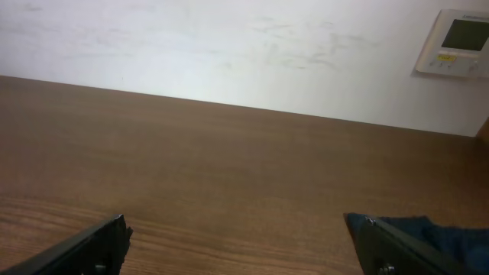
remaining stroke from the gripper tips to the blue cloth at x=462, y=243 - 14.2 centimeters.
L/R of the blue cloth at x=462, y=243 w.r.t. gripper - Right.
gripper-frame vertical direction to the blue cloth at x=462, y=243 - Down.
